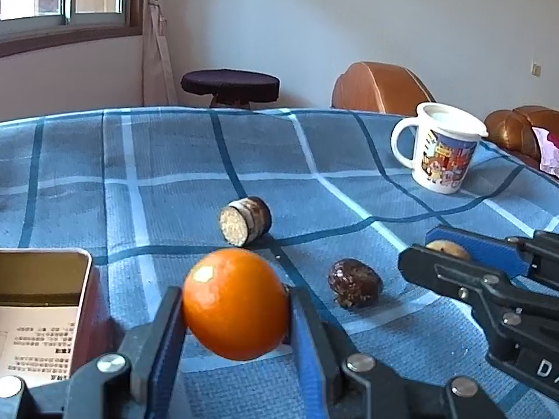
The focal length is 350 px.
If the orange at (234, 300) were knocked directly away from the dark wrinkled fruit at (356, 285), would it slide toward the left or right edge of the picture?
left
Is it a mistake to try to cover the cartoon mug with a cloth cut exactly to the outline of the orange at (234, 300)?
yes
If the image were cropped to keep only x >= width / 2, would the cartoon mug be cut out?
no
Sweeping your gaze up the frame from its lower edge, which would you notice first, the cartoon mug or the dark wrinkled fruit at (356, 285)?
the dark wrinkled fruit
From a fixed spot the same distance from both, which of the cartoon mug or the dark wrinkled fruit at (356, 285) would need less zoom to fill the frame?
the cartoon mug
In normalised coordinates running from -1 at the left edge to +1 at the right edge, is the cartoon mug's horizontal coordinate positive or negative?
positive
